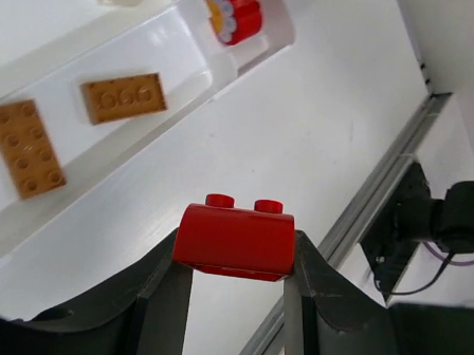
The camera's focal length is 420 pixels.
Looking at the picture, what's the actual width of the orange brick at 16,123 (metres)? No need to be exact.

0.03

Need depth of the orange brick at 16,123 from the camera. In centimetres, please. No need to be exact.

28

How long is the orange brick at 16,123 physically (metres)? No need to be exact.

0.06

